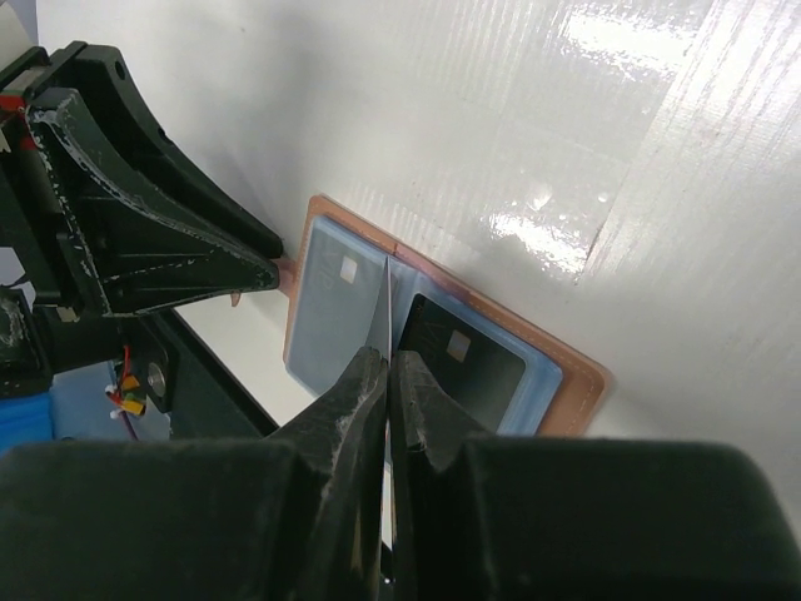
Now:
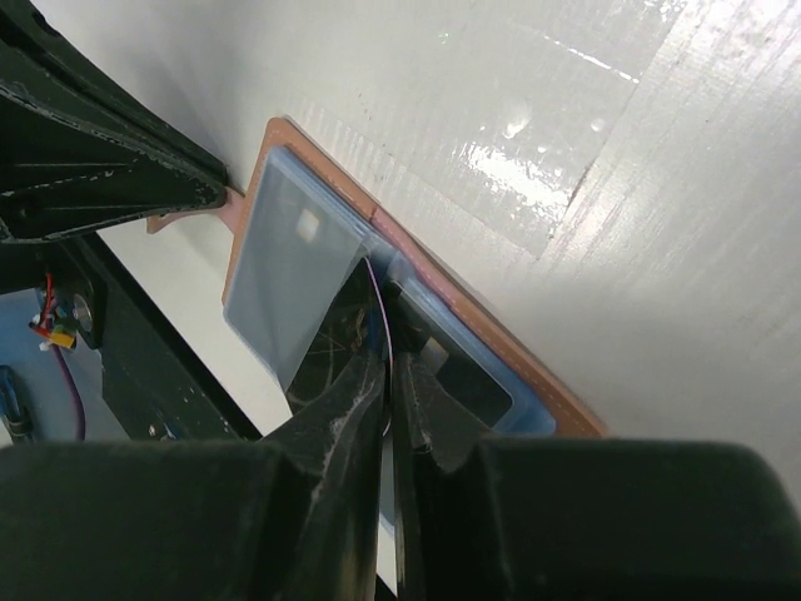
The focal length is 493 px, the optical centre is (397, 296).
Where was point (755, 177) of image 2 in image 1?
[725, 229]
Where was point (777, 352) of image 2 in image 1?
[763, 361]
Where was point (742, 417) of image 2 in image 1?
[745, 417]
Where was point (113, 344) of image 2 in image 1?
[182, 407]
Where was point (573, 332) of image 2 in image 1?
[601, 359]
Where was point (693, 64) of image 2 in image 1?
[668, 152]
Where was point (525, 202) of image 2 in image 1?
[552, 258]
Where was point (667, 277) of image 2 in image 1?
[670, 308]
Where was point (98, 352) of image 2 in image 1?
[167, 416]
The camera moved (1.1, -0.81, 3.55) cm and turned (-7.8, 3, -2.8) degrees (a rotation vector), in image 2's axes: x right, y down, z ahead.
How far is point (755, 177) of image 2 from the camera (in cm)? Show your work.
Match in image 1: (725, 229)
Lens distortion: small
Without the rotation = (725, 229) rotated by (7.8, -3, 2.8) degrees = (701, 178)
Shift in x = 701 - 755 = -54 px
Pixels from centre = 701 - 397 = 304 px
Depth = (focal length * move right - pixels from centre * move ahead) / shift = (493 * 1.1 - 304 * 3.55) / (-54) = (542.3 - 1079.2) / (-54) = -536.9 / (-54) = 9.9 cm
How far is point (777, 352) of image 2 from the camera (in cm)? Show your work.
Match in image 1: (763, 361)
Lens distortion: small
Without the rotation = (763, 361) rotated by (7.8, -3, 2.8) degrees = (719, 309)
Shift in x = 719 - 777 = -58 px
Pixels from centre = 719 - 397 = 322 px
Depth = (focal length * move right - pixels from centre * move ahead) / shift = (493 * 1.1 - 322 * 3.55) / (-58) = (542.3 - 1143.1) / (-58) = -600.8 / (-58) = 10.4 cm
